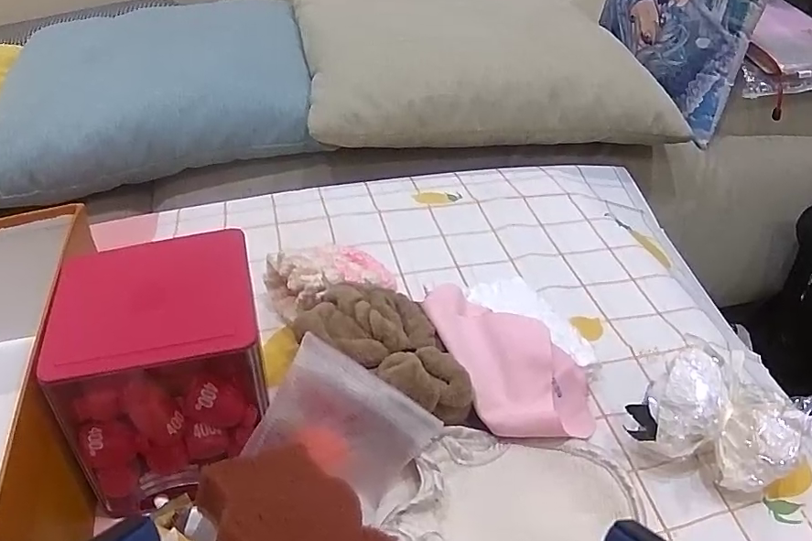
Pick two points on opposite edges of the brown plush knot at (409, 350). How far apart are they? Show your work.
True size ≈ 11.4 cm
Edges: (323, 301), (471, 385)
Apparent size = sqrt((471 - 323)^2 + (385 - 301)^2) = 170 px
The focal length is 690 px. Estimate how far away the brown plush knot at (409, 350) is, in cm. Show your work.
Depth = focal length * true size / apparent size = 690 * 11.4 / 170 = 46.3 cm
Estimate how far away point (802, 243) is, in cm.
83.1
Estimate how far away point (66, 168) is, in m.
0.67
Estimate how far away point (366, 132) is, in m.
0.69
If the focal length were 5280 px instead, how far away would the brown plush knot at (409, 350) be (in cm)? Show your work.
Depth = focal length * true size / apparent size = 5280 * 11.4 / 170 = 354.1 cm
